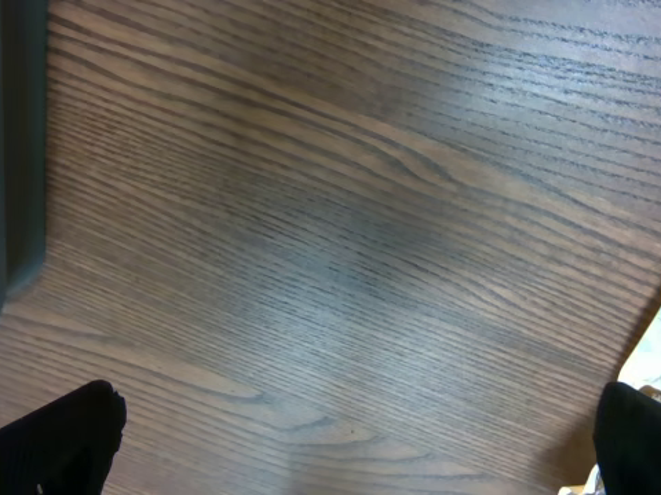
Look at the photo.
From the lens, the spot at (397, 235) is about 20.0 cm away.
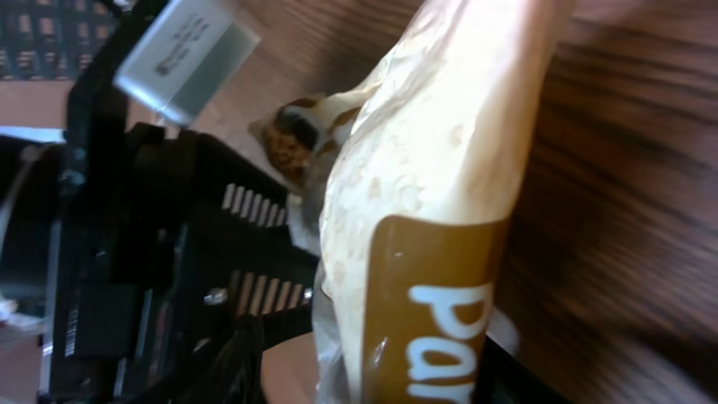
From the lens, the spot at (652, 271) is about 8.5 cm away.
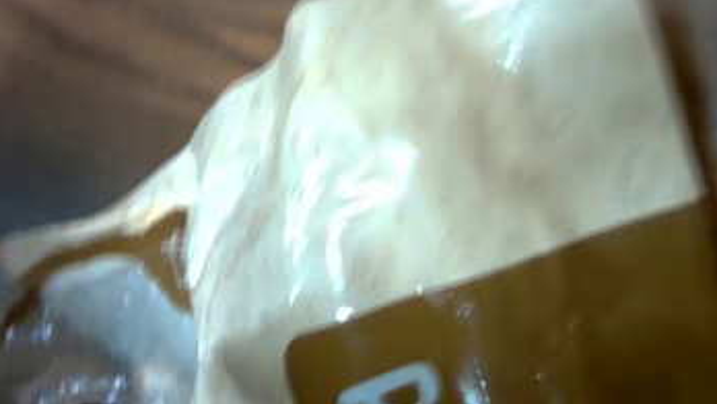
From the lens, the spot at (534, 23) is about 10.2 cm away.
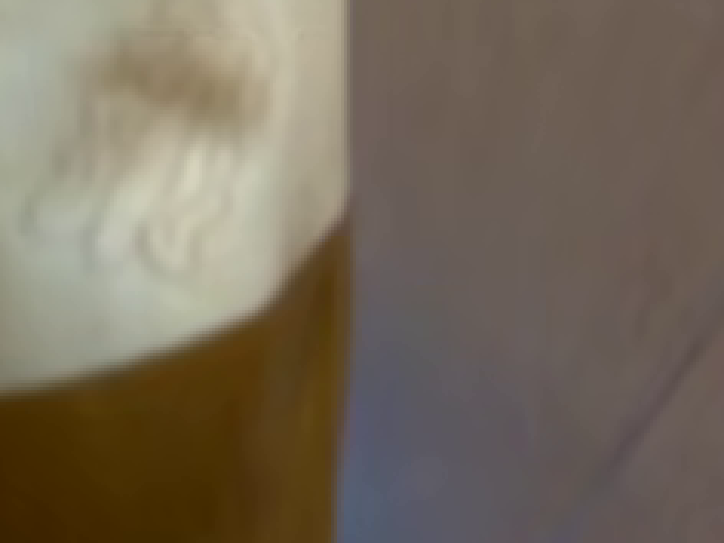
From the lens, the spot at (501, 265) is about 26.1 cm away.
